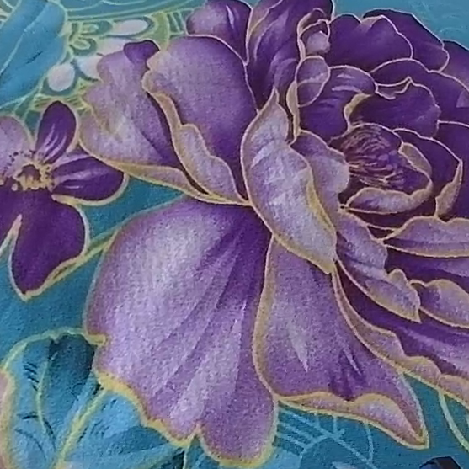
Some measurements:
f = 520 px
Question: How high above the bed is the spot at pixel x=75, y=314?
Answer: It's 0.000 meters up.

